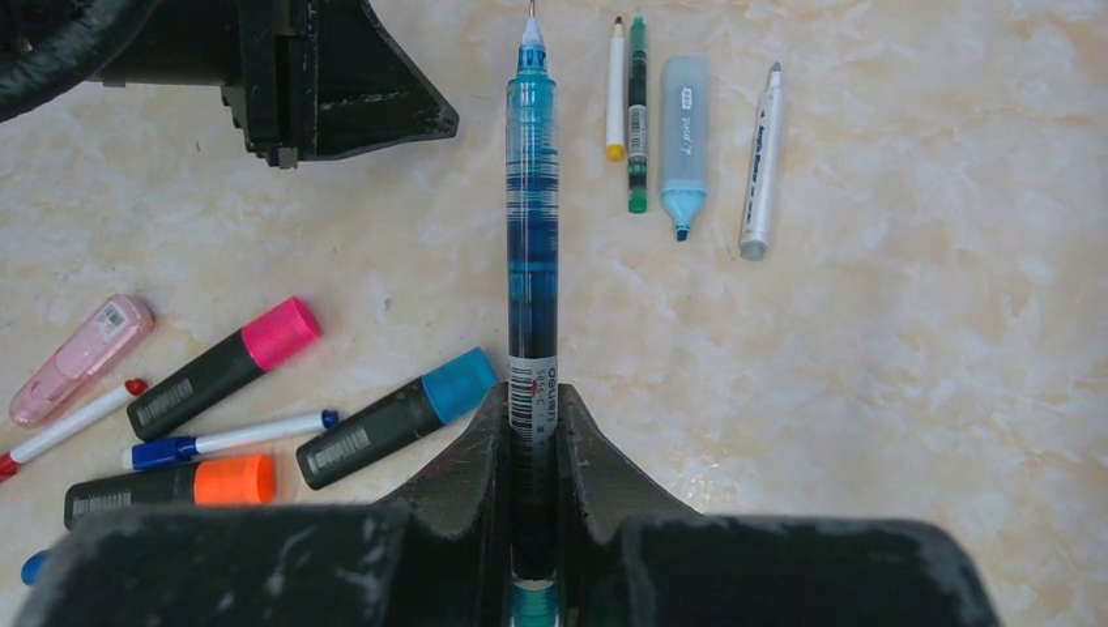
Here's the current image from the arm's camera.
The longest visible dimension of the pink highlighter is nine centimetres.
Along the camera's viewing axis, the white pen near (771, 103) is twenty-nine centimetres out.
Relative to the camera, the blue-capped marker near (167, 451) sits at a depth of twenty-eight centimetres.
